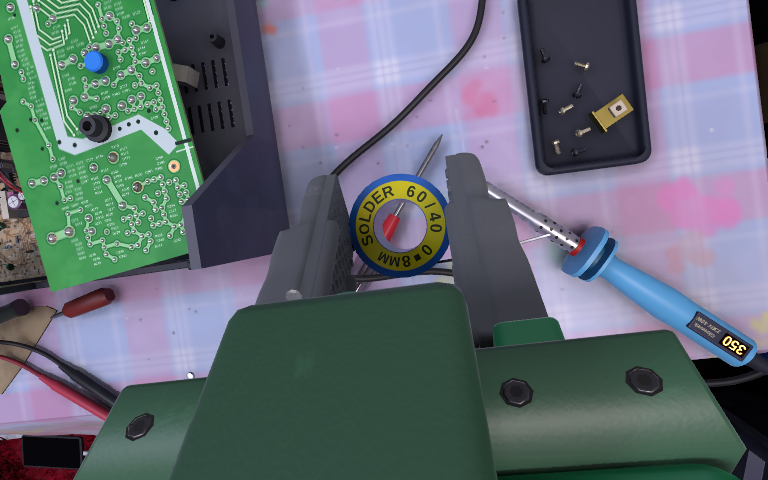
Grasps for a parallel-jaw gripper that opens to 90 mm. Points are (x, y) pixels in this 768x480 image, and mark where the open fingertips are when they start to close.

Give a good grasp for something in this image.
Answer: [[76, 284], [92, 326]]

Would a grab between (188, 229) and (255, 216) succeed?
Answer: Yes

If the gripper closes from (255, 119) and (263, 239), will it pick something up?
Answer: No

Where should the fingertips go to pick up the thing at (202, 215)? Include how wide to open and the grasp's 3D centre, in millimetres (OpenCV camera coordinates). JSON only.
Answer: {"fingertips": [[177, 266], [268, 192]], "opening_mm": 63, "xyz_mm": [-84, -5, 232]}

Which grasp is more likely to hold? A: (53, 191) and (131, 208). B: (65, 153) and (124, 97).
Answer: B

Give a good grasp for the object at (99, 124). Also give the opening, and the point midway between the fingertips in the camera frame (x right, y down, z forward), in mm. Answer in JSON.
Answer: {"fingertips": [[51, 128], [146, 131]], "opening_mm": 57, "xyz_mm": [-157, -60, 246]}

